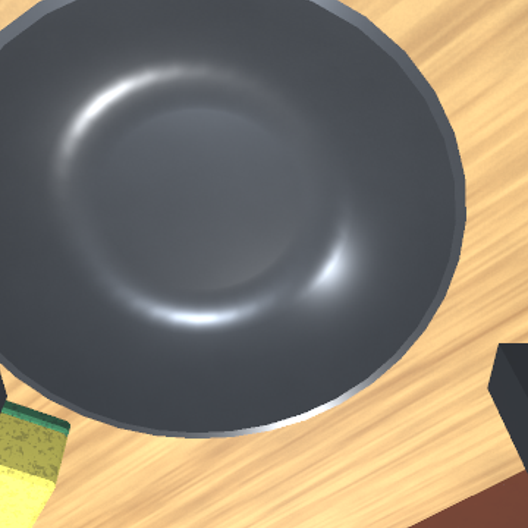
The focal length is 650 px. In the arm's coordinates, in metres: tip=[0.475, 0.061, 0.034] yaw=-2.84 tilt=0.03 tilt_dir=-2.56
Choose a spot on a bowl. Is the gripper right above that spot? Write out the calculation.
Bowl: pixel (194, 200)
Going straight down, the gripper lands at: (232, 163)
Offset right in the picture ≈ -0.013 m
Offset up in the picture ≈ -0.013 m
Picture right, in the arm's axes = (cos(yaw), sin(yaw)) = (cos(-2.84), sin(-2.84)) = (-0.955, -0.297)
Picture up, in the arm's axes = (-sin(yaw), cos(yaw)) = (0.297, -0.955)
Move = offset right × picture right + offset up × picture up = -0.013 × (-0.955, -0.297) + (-0.013) × (0.297, -0.955) = (0.009, 0.016) m
Target = tip + move = (0.475, 0.061) + (0.009, 0.016) = (0.484, 0.077) m
Distance to move = √(0.009² + 0.016²) = 0.018 m
Lined up (within 0.02 m)? 0.018 < 0.02, so yes
